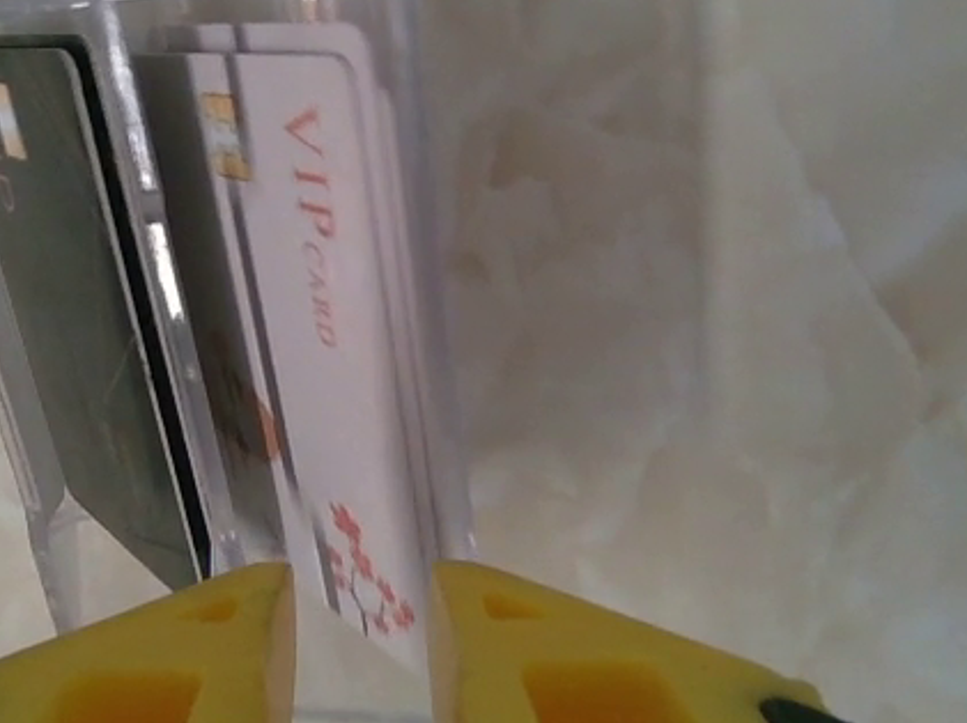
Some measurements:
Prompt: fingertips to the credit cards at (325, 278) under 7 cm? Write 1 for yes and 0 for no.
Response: 1

